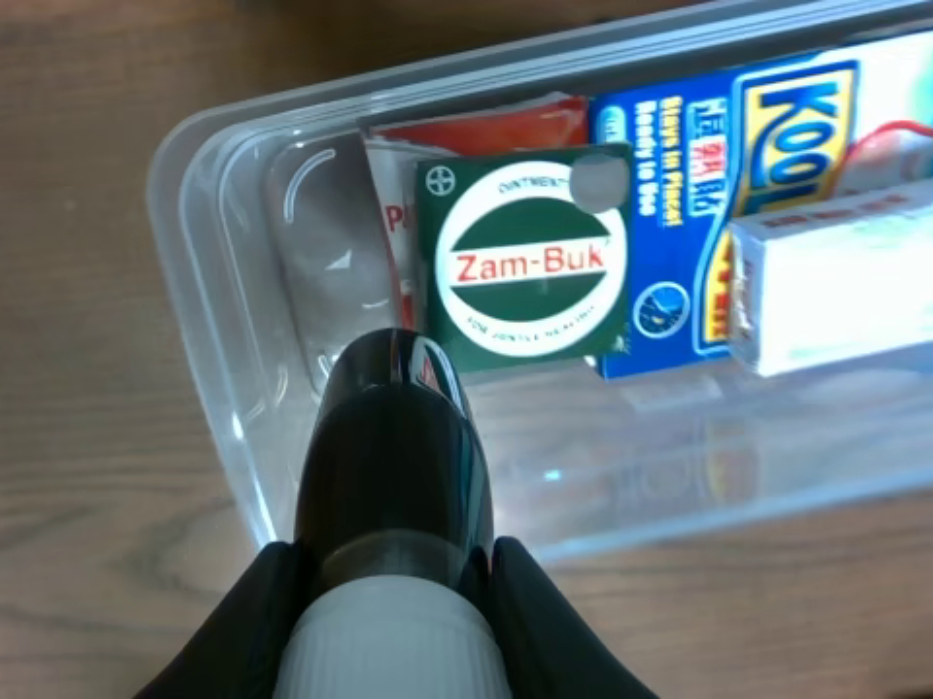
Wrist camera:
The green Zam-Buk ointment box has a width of 7 cm.
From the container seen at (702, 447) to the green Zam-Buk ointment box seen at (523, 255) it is 15 cm.
